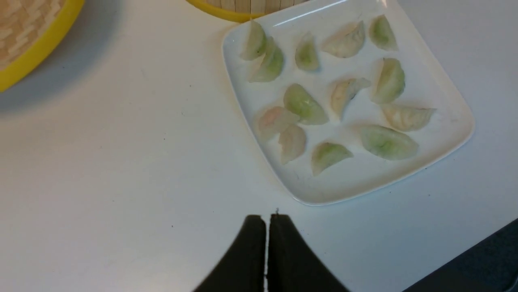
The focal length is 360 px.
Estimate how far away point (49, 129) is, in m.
0.396
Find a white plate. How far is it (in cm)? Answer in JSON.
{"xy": [364, 172], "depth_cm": 39.1}
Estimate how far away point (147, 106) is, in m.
0.410
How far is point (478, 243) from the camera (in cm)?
37.8
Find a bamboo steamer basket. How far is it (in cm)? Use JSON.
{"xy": [241, 13], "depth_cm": 44.1}
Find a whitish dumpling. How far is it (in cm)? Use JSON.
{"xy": [387, 143], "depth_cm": 38.8}
